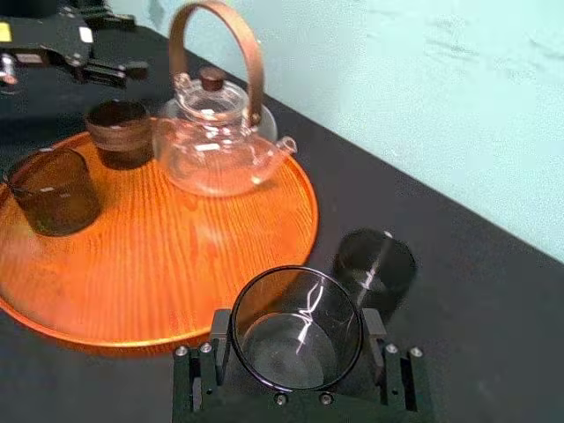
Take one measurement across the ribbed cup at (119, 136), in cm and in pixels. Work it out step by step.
True size ~ 8.7 cm
Endpoints: (118, 99), (120, 168)
Size in the image = sqrt((120 - 118)**2 + (168 - 99)**2) = 69 px
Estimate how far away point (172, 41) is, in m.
0.360
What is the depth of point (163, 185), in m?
0.402
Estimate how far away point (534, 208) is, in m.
0.380
